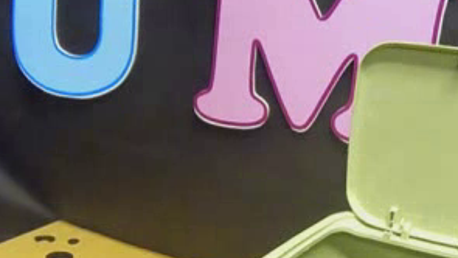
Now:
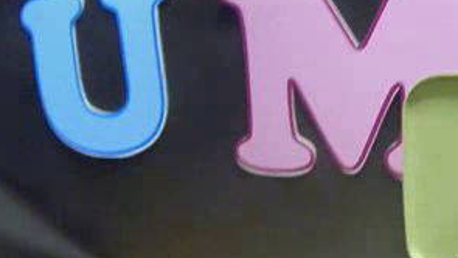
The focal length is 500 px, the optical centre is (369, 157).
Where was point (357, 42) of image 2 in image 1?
[321, 14]
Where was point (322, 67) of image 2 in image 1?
[285, 33]
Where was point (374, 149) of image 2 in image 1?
[323, 111]
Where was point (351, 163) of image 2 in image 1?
[301, 122]
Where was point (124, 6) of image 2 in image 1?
out of view
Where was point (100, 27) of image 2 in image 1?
out of view
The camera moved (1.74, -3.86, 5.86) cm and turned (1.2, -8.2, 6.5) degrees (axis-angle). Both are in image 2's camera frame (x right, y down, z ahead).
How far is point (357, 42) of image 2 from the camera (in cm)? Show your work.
Same point in image 1: (321, 14)
Lens distortion: too large to triangulate
Depth ≈ 55.3 cm
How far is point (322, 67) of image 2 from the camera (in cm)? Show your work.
Same point in image 1: (285, 33)
Lens distortion: too large to triangulate
Depth ≈ 57.6 cm
